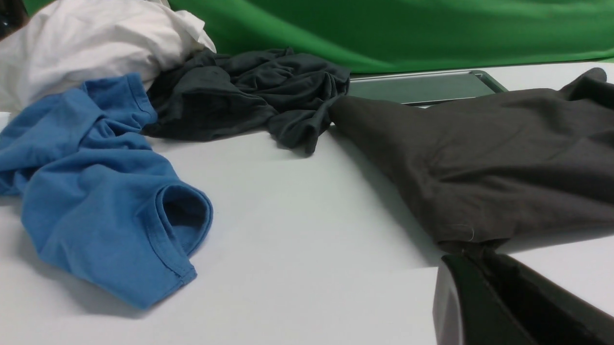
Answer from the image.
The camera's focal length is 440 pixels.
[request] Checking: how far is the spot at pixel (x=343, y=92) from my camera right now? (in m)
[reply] 0.567 m
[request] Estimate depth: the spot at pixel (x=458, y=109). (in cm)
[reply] 51.4 cm
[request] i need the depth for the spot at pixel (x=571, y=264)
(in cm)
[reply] 32.1 cm
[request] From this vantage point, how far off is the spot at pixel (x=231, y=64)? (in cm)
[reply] 56.6 cm
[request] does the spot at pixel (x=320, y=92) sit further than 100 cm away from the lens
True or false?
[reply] false
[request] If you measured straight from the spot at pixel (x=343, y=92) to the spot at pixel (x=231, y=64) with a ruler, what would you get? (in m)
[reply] 0.149 m
